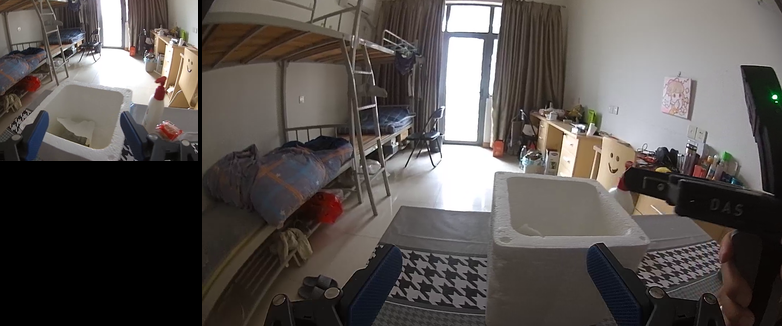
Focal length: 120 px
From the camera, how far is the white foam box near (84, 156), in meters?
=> Maybe 0.14 metres.
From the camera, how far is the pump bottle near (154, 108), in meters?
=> Maybe 0.26 metres.
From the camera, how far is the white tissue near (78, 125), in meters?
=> Maybe 0.29 metres.
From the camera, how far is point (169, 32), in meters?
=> Maybe 2.29 metres.
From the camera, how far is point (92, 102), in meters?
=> Maybe 0.29 metres.
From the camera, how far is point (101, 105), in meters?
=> Maybe 0.29 metres.
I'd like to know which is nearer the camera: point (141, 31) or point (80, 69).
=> Point (80, 69) is nearer the lens.
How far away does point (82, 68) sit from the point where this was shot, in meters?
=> That's 2.59 metres.
